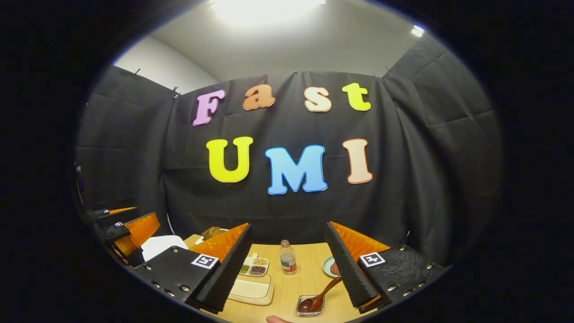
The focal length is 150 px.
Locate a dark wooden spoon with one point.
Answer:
[319,297]

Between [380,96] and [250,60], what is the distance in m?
2.195

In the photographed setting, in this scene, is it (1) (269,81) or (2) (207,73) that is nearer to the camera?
(1) (269,81)

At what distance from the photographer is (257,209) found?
0.895 metres

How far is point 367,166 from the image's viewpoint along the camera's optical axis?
881 mm

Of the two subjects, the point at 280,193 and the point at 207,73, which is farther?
the point at 207,73

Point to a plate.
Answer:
(331, 267)

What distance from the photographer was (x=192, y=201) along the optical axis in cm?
89.3

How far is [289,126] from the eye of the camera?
3.141 ft

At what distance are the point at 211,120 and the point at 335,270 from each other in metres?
1.347

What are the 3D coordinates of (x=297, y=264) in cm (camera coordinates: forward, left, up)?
(56.5, -4.2, -57.2)

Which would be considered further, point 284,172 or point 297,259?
point 284,172

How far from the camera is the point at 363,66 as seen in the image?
70.35 inches

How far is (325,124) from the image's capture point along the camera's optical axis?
947 mm

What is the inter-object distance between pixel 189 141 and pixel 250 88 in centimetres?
70.9

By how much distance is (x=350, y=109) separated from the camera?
0.954 meters

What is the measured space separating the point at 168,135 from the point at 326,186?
1.323 m

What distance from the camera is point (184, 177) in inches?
35.42

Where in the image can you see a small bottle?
(288, 257)

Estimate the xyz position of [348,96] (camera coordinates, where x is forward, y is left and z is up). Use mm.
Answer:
(977, -484, 627)
